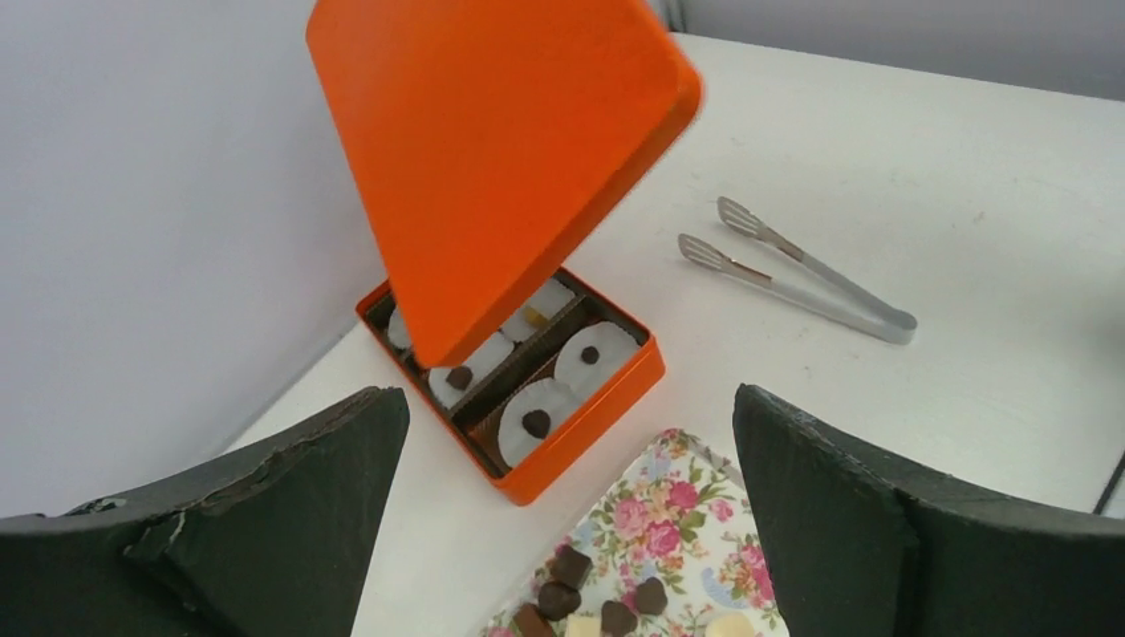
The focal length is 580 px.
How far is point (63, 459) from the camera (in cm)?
59.5
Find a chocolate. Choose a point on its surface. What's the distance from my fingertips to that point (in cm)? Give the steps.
Where the fingertips would meet: pixel (564, 396), depth ≈ 14.9 cm
Chocolate: pixel (560, 600), depth ≈ 45.6 cm
Forward = object depth - fingertip depth = 45.6 - 14.9 = 30.7 cm
Right of the fingertips ≈ -0.6 cm
Down from the fingertips ≈ 20.1 cm
Straight-line distance = √(forward² + right² + down²) = √(30.7² + (-0.6)² + 20.1²) = 36.7 cm
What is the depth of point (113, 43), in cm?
48.7
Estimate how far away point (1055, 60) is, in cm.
63.1
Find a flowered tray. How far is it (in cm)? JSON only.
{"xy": [666, 530], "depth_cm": 47.7}
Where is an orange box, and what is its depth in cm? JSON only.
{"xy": [510, 105], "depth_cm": 26.9}
